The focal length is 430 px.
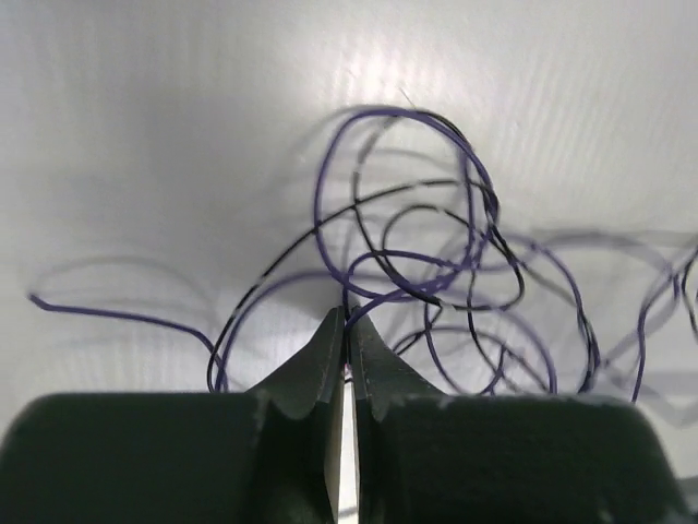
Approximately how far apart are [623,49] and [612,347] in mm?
131

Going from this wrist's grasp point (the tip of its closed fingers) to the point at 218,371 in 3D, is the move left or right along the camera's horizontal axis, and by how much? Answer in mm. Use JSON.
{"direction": "left", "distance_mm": 38}

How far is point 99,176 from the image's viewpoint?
113mm

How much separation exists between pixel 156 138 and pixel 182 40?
25 mm

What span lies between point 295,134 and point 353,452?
14.2cm

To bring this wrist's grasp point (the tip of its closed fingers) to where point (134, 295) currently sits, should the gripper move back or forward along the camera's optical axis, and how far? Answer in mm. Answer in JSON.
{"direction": "back", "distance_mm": 20}

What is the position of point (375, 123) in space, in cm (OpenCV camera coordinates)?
(1.1, -4.4, 12.2)

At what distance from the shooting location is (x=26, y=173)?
0.109 meters

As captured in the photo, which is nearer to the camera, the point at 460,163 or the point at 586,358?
the point at 460,163

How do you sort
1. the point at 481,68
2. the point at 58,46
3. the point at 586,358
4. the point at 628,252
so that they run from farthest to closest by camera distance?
the point at 586,358, the point at 628,252, the point at 481,68, the point at 58,46

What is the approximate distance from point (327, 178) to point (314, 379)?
6.4cm

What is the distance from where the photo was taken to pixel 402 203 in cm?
13.4

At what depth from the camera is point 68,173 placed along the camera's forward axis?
11.1 cm

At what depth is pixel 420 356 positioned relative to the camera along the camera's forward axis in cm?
17.3

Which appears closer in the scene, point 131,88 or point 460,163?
point 131,88

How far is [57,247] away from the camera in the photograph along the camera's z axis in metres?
0.120

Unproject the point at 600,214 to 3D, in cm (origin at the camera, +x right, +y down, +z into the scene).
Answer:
(9.9, -2.3, 15.6)

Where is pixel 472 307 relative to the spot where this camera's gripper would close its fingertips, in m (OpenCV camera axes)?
(0.054, -0.004, 0.017)

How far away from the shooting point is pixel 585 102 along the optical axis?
0.436 feet

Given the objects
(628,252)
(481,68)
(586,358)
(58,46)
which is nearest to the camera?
(58,46)

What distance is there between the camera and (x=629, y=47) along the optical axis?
127mm

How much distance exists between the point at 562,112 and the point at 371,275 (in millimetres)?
82

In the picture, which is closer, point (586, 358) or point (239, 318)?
point (239, 318)

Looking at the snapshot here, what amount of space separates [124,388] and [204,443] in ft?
0.419

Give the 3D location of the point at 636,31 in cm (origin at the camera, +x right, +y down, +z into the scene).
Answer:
(9.1, -7.4, 12.5)

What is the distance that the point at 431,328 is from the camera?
0.167 meters

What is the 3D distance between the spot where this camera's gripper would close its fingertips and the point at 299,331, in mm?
13
